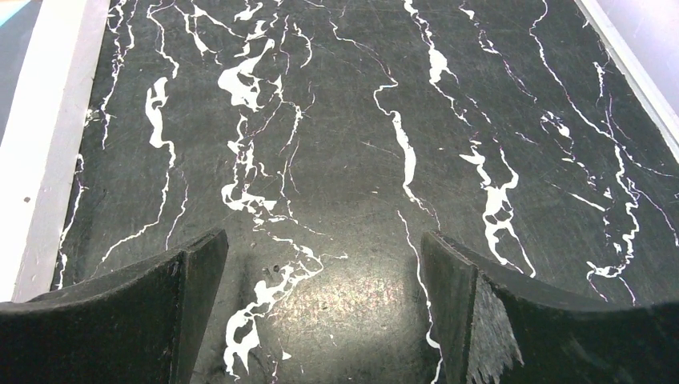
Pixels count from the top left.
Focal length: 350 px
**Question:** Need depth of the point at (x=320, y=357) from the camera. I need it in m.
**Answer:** Around 0.156 m.

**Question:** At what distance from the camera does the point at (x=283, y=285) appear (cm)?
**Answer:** It's 16.9 cm away.

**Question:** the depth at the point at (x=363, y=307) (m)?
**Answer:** It's 0.164 m away.

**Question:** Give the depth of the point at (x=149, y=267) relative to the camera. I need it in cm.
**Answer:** 9.6 cm or so.

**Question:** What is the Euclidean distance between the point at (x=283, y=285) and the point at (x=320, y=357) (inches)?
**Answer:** Close to 1.5 in.

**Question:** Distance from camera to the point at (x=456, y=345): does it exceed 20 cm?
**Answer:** no

